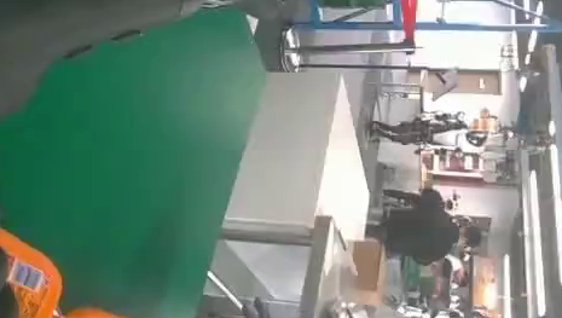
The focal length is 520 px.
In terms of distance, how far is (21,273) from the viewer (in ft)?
1.321

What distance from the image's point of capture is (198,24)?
0.752 metres

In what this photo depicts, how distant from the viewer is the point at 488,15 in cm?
392.5

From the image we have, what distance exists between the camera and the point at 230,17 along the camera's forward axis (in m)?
0.853
